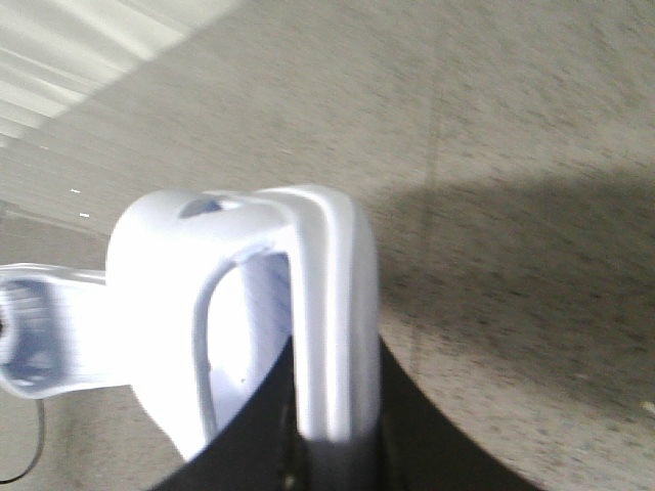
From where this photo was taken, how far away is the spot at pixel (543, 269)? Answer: Approximately 27 centimetres.
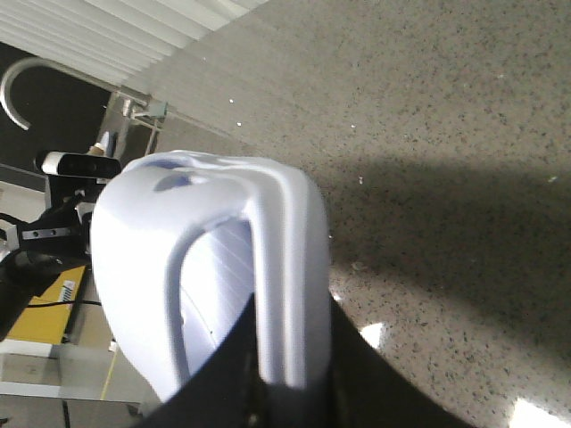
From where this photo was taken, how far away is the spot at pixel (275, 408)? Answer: Approximately 7 centimetres.
